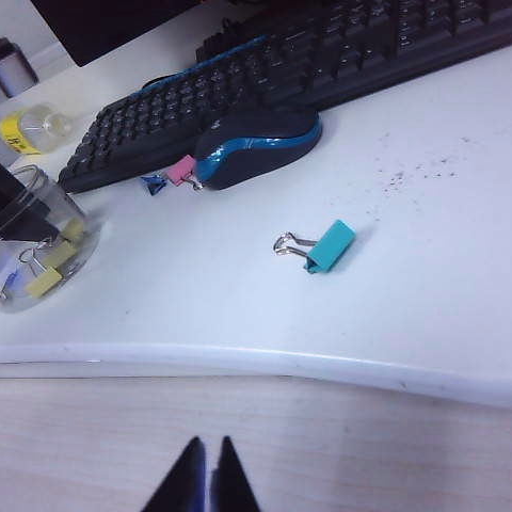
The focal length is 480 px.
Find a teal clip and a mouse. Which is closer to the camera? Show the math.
Teal clip: at (329, 250), depth ≈ 23.1 cm
Mouse: at (248, 144), depth ≈ 32.6 cm
Depths: 23.1 < 32.6
Closer to the camera: teal clip
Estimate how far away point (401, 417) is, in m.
0.215
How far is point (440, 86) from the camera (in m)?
0.311
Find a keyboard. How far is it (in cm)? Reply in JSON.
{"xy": [329, 53], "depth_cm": 37.8}
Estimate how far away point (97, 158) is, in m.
0.484
